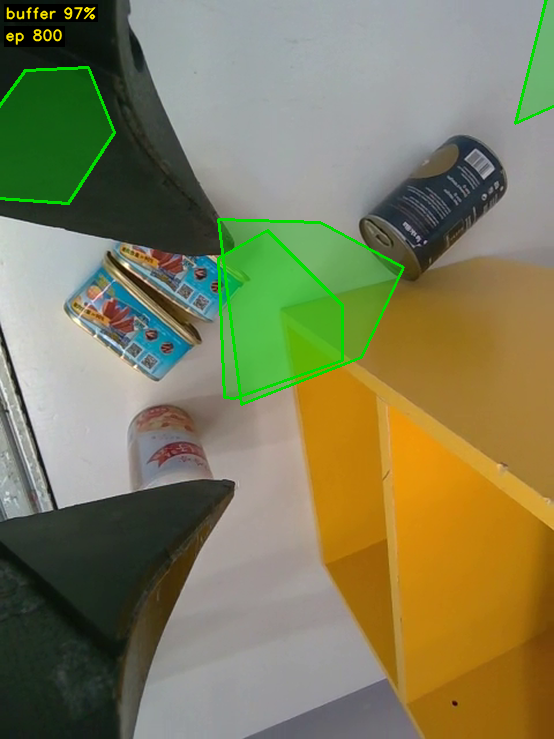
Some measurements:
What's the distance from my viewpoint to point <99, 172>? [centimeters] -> 9 centimeters.
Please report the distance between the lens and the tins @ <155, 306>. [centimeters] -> Approximately 34 centimeters.
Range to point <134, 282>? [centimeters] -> Approximately 34 centimeters.
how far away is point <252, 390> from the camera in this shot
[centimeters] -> It's roughly 46 centimeters from the lens.
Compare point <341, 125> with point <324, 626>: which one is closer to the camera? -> Point <341, 125>, I think.
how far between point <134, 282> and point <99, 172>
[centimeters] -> Around 27 centimeters.
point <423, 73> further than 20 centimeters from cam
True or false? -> true
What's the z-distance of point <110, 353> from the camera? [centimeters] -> About 40 centimeters.
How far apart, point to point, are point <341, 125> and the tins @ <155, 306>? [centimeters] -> Roughly 23 centimeters in a straight line.
